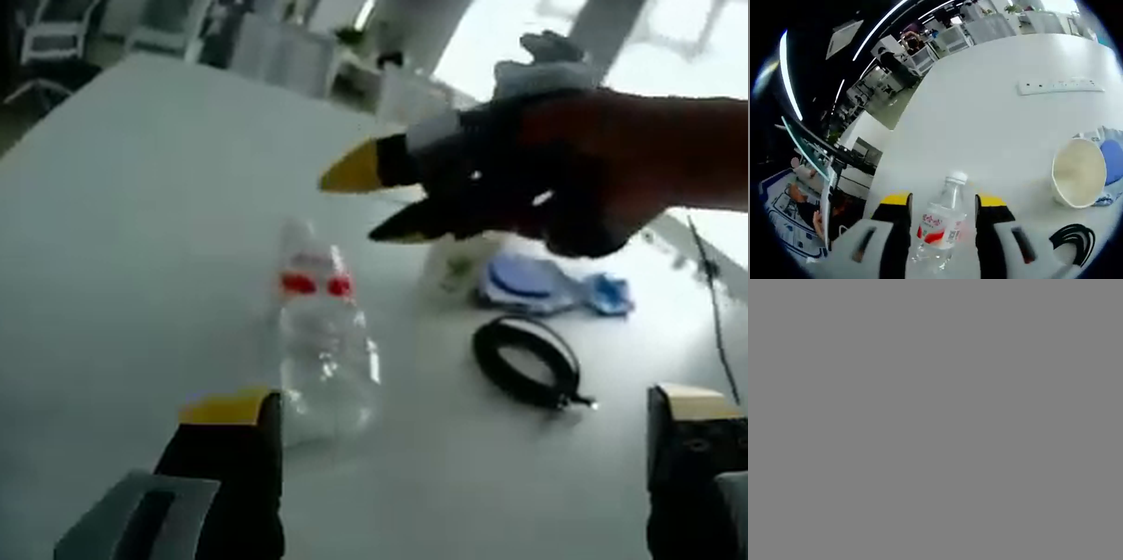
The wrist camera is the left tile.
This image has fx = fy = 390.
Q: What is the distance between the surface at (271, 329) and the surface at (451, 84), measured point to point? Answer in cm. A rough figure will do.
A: 442 centimeters
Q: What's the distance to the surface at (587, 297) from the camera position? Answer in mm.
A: 508 millimeters
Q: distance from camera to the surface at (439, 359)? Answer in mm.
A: 313 millimeters
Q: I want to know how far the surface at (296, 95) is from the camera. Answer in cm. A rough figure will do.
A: 92 centimeters
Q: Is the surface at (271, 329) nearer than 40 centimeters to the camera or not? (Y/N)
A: Y
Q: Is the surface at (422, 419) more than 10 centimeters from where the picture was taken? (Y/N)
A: Y
